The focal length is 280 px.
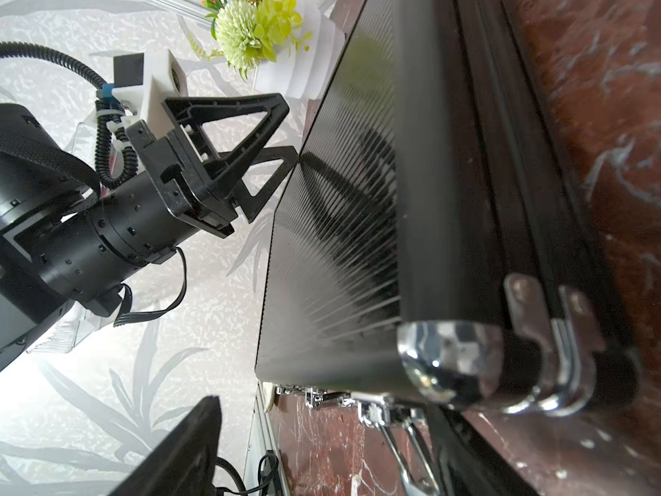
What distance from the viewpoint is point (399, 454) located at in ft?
0.564

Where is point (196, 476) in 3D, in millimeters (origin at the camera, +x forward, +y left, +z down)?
(77, 38, 61)

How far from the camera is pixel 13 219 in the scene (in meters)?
0.168

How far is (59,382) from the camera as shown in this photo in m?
0.524

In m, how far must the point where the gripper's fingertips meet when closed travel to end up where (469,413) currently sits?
0.083

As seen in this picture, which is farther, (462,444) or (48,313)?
(48,313)

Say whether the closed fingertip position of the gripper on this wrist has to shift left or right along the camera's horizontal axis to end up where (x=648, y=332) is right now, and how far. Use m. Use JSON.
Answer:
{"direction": "right", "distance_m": 0.097}

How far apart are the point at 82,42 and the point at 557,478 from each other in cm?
82.2

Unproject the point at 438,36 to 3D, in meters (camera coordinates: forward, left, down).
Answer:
(0.092, -0.035, -0.064)

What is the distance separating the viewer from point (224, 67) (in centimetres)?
60.6

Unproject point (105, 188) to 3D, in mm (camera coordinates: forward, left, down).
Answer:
(210, 176, -43)

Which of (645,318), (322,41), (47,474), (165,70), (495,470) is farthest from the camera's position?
(47,474)

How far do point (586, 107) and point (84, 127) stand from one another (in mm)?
718

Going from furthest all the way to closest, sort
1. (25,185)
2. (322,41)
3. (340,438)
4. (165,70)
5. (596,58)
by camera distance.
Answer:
1. (322,41)
2. (340,438)
3. (165,70)
4. (25,185)
5. (596,58)

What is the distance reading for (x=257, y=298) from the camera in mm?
648

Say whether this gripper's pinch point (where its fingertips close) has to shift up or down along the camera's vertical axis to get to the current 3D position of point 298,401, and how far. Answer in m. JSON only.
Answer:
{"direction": "down", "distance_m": 0.140}

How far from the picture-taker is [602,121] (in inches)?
4.12

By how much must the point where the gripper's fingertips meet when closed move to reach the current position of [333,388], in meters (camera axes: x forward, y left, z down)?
(0.014, -0.004, 0.000)

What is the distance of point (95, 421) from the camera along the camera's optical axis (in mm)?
547

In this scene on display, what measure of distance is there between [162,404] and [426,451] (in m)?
0.642

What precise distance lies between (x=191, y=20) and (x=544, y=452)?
2.607 ft

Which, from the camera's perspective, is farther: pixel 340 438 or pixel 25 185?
pixel 340 438

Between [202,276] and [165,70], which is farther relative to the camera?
[202,276]

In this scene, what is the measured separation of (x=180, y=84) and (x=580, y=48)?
0.270 metres

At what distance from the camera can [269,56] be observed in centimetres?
33.3

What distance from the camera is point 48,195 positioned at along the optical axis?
175 millimetres

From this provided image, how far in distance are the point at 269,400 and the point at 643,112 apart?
0.514 m
